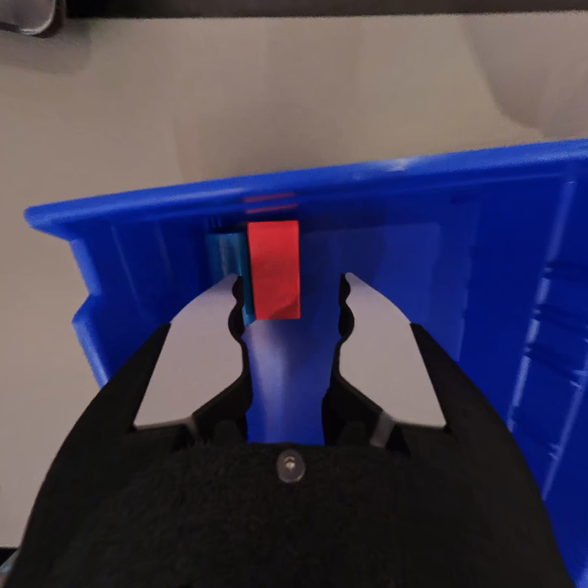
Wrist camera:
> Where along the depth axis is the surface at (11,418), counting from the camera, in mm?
The depth is 235 mm.
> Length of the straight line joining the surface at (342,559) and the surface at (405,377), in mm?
About 45 mm.
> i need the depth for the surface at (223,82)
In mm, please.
About 145 mm from the camera.
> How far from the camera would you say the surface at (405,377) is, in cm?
The surface at (405,377) sits about 7.1 cm away.
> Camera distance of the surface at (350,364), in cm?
Estimated at 7.5 cm.
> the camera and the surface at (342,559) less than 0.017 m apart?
no
